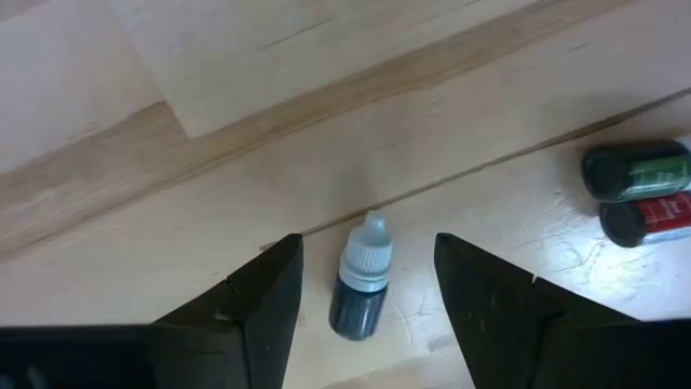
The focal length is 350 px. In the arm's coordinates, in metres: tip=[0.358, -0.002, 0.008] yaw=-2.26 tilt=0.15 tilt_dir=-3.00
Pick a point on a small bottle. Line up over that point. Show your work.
Small bottle: pixel (361, 286)
Where the gripper would land: (373, 241)
Gap right in the picture ≈ -0.004 m
Gap up in the picture ≈ -0.015 m
Picture right, in the arm's axes = (cos(yaw), sin(yaw)) = (cos(-2.26), sin(-2.26)) = (-0.636, -0.772)
Picture up, in the arm's axes = (-sin(yaw), cos(yaw)) = (0.772, -0.636)
Move = gap right * picture right + gap up * picture up = -0.004 * (-0.636, -0.772) + (-0.015) * (0.772, -0.636) = (-0.009, 0.013) m
New position = tip + move = (0.358, -0.002) + (-0.009, 0.013) = (0.349, 0.011) m
Distance to move = sqrt((-0.009)^2 + 0.013^2) = 0.016 m
Lined up to begin with (within 0.02 m)? 0.016 < 0.02, so yes
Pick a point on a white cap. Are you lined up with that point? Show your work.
White cap: pixel (365, 257)
Where the gripper would land: (373, 241)
Gap right in the picture ≈ -0.003 m
Gap up in the picture ≈ -0.005 m
Picture right, in the arm's axes = (cos(yaw), sin(yaw)) = (cos(-2.26), sin(-2.26)) = (-0.636, -0.772)
Picture up, in the arm's axes = (-sin(yaw), cos(yaw)) = (0.772, -0.636)
Move = gap right * picture right + gap up * picture up = -0.003 * (-0.636, -0.772) + (-0.005) * (0.772, -0.636) = (-0.002, 0.005) m
New position = tip + move = (0.358, -0.002) + (-0.002, 0.005) = (0.356, 0.003) m
Distance to move = sqrt((-0.002)^2 + 0.005^2) = 0.005 m
Lined up (within 0.02 m)? 0.005 < 0.02, so yes
